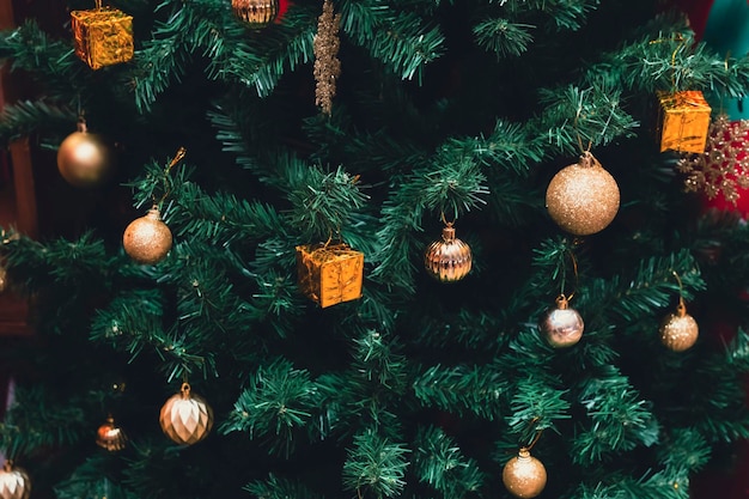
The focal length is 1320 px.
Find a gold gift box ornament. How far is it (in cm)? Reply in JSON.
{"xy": [329, 273], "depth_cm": 104.7}
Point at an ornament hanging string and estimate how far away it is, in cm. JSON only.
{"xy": [166, 172], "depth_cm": 110.0}
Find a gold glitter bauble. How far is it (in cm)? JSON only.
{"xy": [583, 198], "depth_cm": 108.2}
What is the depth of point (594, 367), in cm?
117.2
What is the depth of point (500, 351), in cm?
119.8
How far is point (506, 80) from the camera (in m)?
1.166
